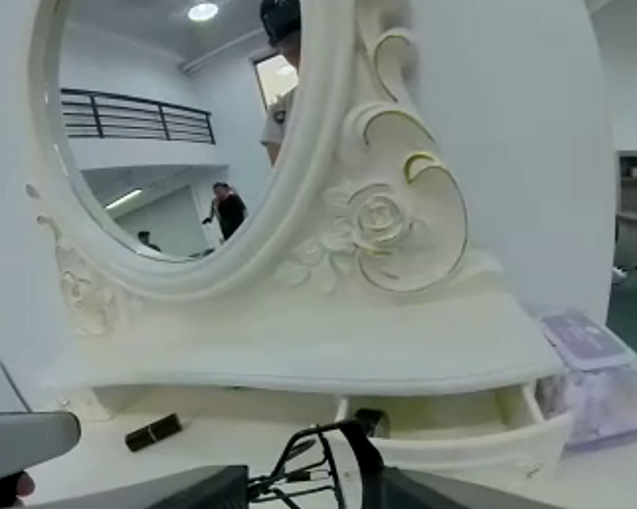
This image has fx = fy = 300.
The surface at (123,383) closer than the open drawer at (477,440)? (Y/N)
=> N
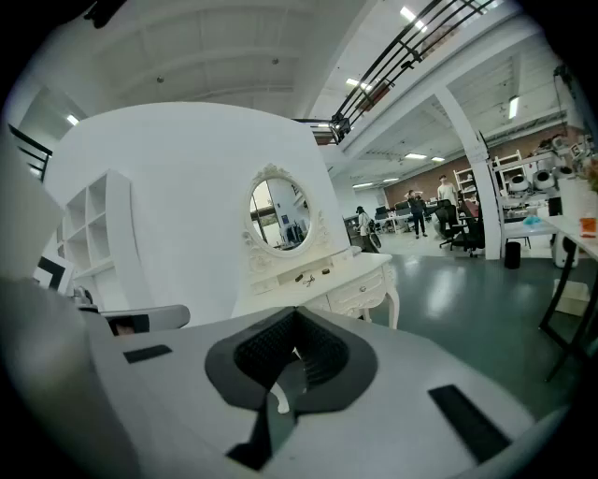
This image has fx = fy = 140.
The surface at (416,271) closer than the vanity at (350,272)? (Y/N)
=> N
